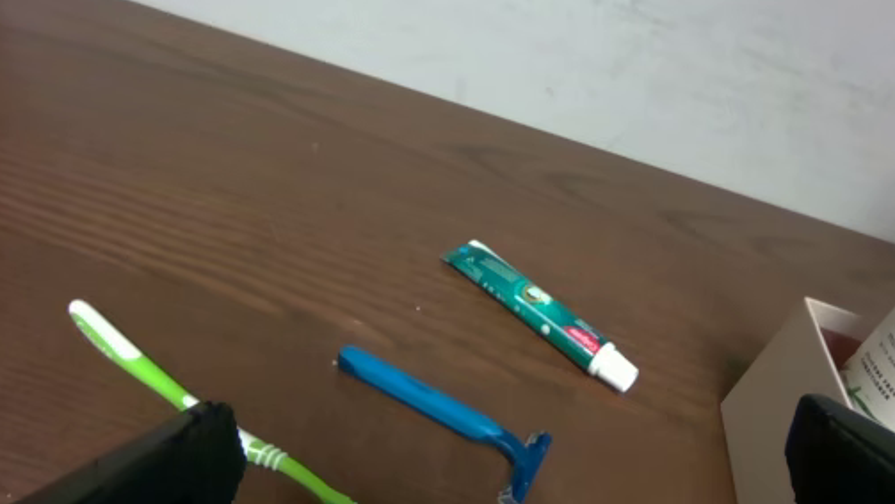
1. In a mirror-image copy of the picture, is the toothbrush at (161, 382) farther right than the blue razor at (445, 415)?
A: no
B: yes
B
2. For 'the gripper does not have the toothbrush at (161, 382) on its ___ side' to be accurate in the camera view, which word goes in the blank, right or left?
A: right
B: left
A
